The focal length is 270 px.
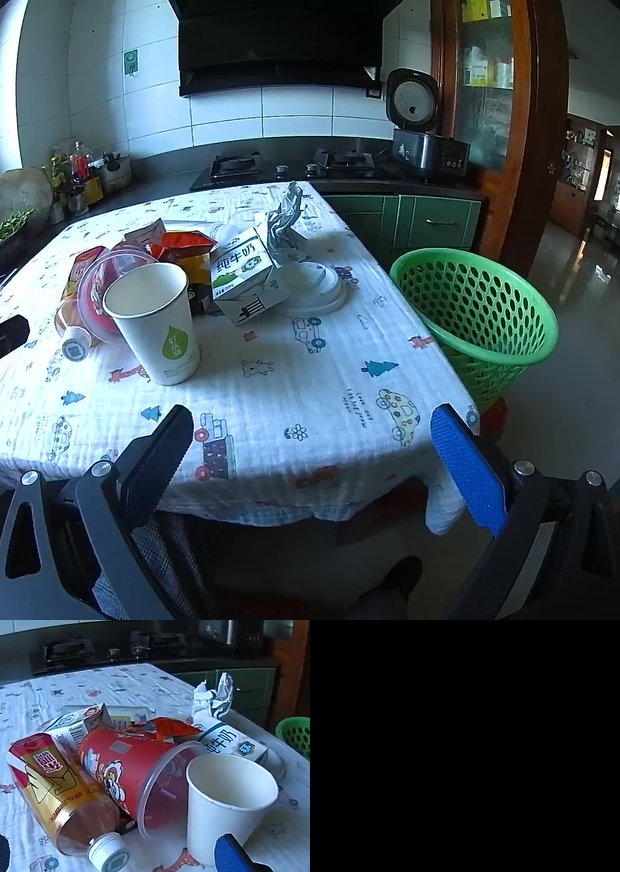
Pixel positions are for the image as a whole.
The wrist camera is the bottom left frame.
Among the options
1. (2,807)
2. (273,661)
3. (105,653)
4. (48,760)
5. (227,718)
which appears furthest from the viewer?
(273,661)

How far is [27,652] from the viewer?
1.15 m

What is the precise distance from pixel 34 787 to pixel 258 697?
1230 millimetres

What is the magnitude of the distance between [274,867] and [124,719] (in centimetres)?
27.8

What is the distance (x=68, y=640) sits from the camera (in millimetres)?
1083

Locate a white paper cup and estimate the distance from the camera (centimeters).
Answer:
[228,806], 18.1 centimeters

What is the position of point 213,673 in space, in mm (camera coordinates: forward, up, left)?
(1074, 296, -248)

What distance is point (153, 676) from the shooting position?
73.4cm

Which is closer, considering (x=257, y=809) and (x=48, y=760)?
(x=257, y=809)

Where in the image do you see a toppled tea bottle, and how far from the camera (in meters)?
[67,804], 0.202 meters

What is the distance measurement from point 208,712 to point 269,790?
0.20 m

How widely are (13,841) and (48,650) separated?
0.90 m

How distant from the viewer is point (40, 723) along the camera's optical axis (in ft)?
1.52

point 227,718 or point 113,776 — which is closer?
point 113,776

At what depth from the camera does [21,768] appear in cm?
24.7

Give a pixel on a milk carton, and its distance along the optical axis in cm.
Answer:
[230,743], 31.8 cm

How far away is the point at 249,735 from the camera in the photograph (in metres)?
0.45

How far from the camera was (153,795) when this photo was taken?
0.675ft

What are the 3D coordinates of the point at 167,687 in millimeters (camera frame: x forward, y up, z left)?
(649, 142, -32)

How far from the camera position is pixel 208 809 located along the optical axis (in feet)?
0.62
